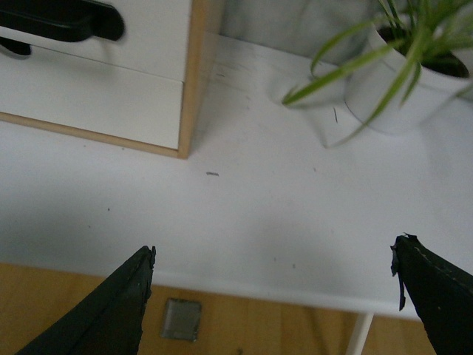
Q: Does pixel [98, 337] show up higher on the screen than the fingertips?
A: No.
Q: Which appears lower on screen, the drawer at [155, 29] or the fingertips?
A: The fingertips.
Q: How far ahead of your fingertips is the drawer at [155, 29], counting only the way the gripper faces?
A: 197 mm.
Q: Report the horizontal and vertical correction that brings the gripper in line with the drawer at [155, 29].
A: Left: 76 mm, then up: 57 mm.
